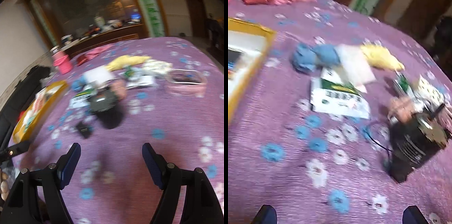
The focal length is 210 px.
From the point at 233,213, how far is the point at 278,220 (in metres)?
0.036

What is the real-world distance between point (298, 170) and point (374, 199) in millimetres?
82

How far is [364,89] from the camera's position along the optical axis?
342 mm

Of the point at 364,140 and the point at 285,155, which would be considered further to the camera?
the point at 364,140

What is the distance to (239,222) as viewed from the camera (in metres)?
0.126

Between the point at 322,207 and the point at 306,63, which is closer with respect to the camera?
the point at 322,207

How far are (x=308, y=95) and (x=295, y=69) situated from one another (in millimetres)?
55

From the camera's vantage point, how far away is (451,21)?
106.38 inches

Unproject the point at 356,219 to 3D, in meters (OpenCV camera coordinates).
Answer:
(0.015, 0.095, 0.170)

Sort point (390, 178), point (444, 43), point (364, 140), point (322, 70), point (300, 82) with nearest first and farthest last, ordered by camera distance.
point (390, 178) < point (364, 140) < point (300, 82) < point (322, 70) < point (444, 43)

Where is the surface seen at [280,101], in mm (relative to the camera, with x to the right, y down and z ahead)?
(-69, -13, 238)

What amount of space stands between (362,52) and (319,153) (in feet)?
0.833

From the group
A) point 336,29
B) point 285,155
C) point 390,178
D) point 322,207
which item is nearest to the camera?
point 322,207

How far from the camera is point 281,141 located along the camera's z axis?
0.199 metres

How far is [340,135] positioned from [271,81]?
0.360 ft

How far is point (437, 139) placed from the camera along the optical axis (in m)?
0.235

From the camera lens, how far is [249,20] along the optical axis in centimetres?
37.3

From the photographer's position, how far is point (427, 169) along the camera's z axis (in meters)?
0.267

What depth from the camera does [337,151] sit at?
220 millimetres

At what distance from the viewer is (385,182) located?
218 millimetres

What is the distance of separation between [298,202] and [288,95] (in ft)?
0.449

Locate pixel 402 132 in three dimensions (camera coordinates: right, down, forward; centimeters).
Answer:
(8.0, 2.4, 26.1)

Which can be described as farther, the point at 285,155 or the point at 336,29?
the point at 336,29
